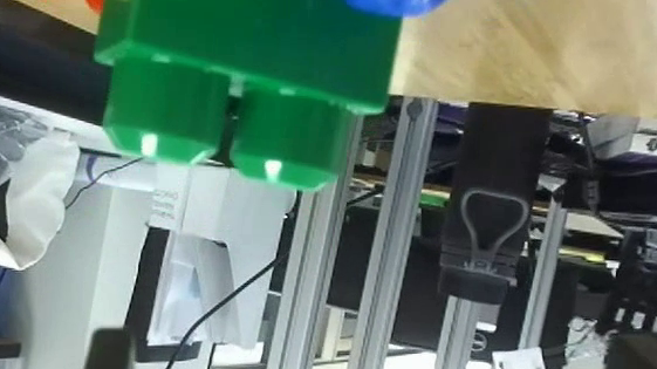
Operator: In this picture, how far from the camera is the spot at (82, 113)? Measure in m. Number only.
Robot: 1.021
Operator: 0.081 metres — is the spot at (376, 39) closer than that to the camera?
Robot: no
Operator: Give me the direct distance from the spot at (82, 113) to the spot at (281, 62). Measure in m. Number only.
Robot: 0.880
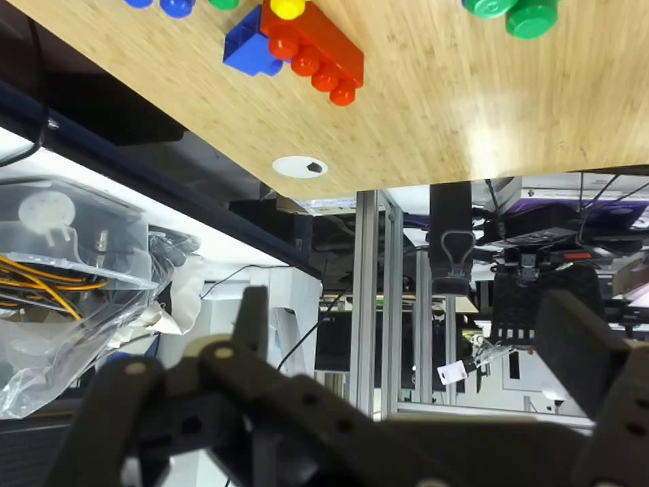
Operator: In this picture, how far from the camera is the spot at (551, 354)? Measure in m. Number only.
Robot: 0.153
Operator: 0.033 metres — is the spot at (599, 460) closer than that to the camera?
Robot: no
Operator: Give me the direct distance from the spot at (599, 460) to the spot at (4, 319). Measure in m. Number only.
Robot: 0.963
